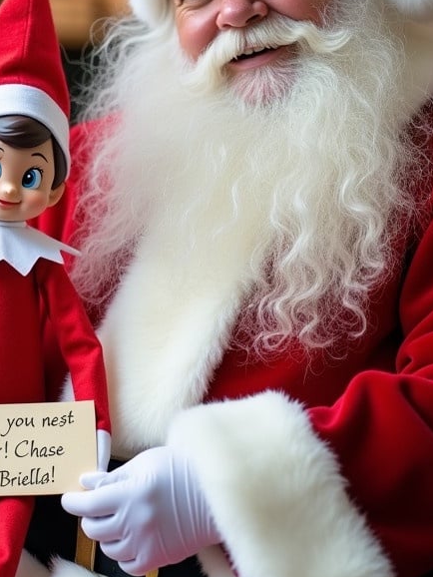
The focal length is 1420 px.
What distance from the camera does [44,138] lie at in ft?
4.33

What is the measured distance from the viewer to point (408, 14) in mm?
1532

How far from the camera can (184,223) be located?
4.85ft

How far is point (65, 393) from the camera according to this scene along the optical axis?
4.69ft

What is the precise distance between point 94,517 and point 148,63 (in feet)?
2.03

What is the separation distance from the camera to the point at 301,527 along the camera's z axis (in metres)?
1.21

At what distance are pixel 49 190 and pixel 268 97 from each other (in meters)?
0.29

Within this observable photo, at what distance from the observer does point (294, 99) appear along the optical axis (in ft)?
4.87

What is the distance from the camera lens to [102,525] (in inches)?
48.6

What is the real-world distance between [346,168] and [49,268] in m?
0.32

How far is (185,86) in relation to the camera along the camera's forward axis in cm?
156

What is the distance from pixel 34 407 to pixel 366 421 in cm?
30

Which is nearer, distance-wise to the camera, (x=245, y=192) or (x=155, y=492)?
(x=155, y=492)

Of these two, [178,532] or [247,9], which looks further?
[247,9]

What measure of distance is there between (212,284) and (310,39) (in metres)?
0.28

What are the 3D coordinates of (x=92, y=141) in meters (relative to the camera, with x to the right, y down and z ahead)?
(-0.15, -0.17, 1.67)

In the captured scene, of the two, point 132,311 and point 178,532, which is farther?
point 132,311

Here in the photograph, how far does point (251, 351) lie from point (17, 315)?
231mm

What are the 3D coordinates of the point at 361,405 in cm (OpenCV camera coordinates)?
(13, 10, 126)

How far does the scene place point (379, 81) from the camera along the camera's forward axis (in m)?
1.48

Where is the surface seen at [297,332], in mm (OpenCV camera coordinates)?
(78, 42, 1376)
